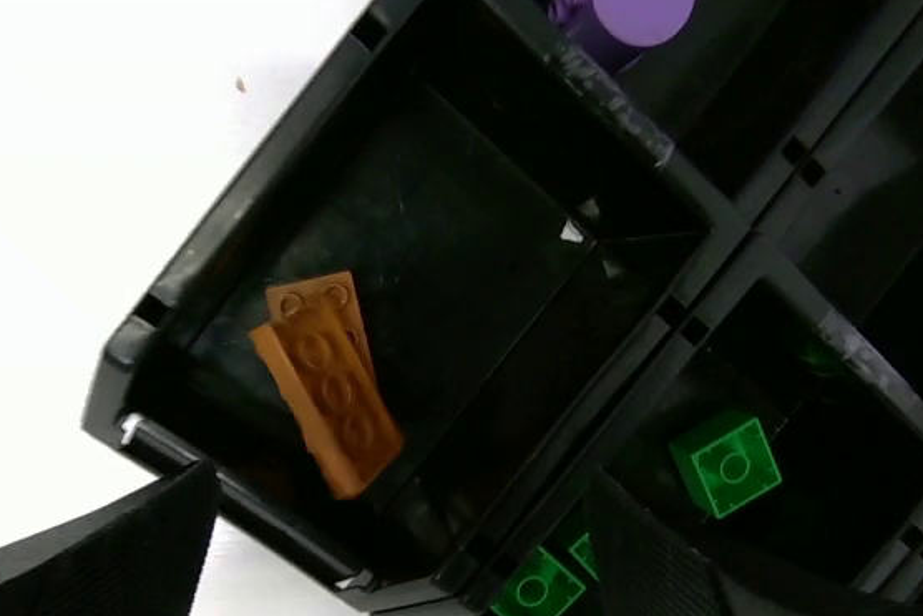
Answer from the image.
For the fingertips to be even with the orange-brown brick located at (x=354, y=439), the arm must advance 52 millimetres.
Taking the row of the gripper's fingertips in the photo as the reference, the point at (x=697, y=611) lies below it.
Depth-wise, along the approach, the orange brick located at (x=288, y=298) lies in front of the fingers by 90 millimetres.
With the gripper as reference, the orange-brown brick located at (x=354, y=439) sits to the left.
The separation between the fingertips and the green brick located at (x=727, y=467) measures 170 millimetres.
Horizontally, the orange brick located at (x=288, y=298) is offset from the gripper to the left.
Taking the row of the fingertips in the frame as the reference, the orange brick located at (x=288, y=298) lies above it.
